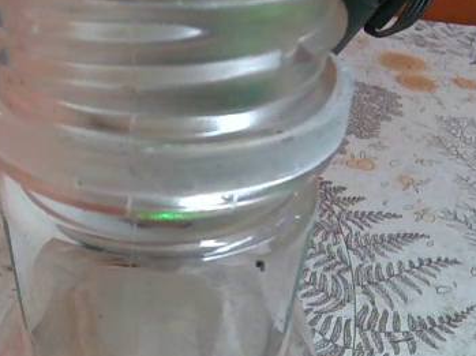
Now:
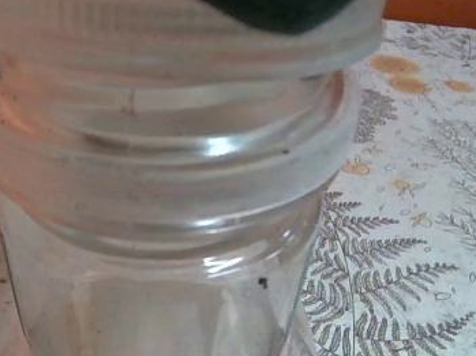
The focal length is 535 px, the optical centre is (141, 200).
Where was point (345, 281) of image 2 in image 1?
[347, 274]
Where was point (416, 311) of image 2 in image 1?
[417, 304]
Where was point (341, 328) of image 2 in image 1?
[342, 319]
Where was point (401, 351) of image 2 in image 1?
[401, 342]
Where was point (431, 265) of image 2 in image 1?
[433, 259]
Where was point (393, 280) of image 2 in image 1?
[395, 273]
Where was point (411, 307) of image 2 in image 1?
[412, 300]
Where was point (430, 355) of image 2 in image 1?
[429, 346]
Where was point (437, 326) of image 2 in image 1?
[437, 319]
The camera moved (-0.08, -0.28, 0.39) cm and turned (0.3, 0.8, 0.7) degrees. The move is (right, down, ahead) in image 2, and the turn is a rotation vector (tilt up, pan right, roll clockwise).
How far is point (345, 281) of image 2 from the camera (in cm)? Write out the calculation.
In image 1: (347, 274)
Lens distortion: small
Without the rotation = (347, 274) rotated by (-0.3, -0.8, -0.7) degrees = (340, 274)
Shift in y = 274 - 281 = -7 px, too small to triangulate
Depth by eye: about 23.9 cm
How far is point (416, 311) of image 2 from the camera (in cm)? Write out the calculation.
In image 1: (417, 304)
Lens distortion: small
Without the rotation = (417, 304) rotated by (-0.3, -0.8, -0.7) degrees = (409, 303)
Shift in y = 303 - 311 = -8 px, too small to triangulate
Depth by eye: about 22.5 cm
